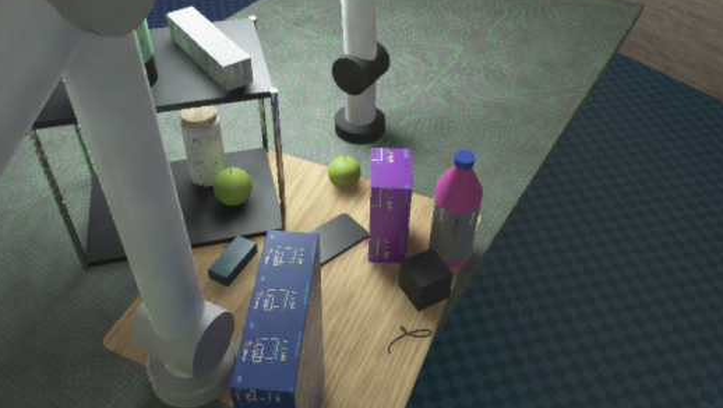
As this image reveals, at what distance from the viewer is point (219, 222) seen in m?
1.060

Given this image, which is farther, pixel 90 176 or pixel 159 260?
pixel 90 176

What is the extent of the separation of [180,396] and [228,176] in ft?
1.238

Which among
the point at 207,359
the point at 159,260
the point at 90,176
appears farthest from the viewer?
the point at 90,176

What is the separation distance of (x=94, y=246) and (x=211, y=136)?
0.850ft

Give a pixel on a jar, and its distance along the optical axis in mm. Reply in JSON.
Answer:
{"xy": [203, 144], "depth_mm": 1051}

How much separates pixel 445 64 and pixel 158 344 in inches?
37.68

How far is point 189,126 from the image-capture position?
1.028 m

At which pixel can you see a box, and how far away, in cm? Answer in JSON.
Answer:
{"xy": [281, 372], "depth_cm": 55.5}

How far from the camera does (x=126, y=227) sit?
0.627m

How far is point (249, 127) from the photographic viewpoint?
127.1 centimetres

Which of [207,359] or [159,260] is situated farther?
[207,359]

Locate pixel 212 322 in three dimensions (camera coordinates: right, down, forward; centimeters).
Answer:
(-18.2, 14.3, 77.4)

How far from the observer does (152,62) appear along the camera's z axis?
85.5cm

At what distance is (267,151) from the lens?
47.68 inches

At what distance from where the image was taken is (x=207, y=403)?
0.837 meters

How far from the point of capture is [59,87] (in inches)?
33.86

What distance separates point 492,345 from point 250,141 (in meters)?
0.981

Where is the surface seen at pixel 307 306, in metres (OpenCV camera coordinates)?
(-0.052, 0.097, 0.606)
